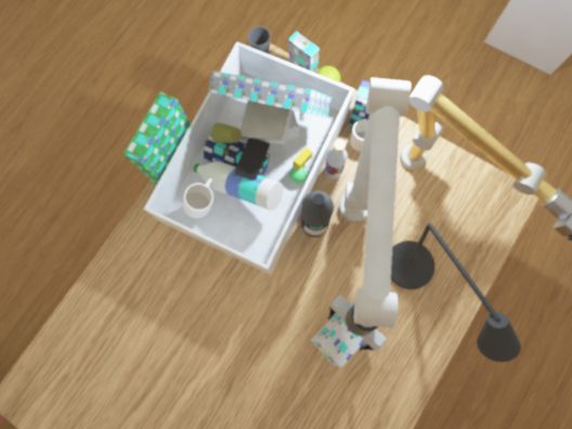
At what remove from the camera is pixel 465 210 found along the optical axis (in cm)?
152.4

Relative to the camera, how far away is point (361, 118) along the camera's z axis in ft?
4.994

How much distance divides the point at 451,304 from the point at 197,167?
0.887 m

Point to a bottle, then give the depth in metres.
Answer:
[336,160], 1.406 metres

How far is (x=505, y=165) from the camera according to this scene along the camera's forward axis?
127.5cm

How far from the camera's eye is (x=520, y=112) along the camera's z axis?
2.263m

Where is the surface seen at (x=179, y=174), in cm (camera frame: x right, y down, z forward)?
(-33.8, -12.6, 149.9)

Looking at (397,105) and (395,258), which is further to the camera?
(395,258)

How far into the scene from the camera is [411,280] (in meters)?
1.463

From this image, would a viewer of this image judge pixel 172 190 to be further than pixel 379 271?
Yes

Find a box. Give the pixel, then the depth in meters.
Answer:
(265, 122), 1.480 meters

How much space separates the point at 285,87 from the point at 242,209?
443 millimetres

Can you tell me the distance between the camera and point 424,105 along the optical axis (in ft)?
3.884

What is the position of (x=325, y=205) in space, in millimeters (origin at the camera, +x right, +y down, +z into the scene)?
(103, -25, 1254)

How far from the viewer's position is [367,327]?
111.5 cm

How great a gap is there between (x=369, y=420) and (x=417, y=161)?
2.577ft

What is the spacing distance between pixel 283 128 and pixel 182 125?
305 millimetres

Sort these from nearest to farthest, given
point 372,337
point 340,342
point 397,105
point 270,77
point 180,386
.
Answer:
1. point 397,105
2. point 372,337
3. point 340,342
4. point 180,386
5. point 270,77

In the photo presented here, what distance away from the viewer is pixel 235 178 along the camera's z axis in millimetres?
1425

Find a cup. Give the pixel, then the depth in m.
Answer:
(260,38), 1.629 m
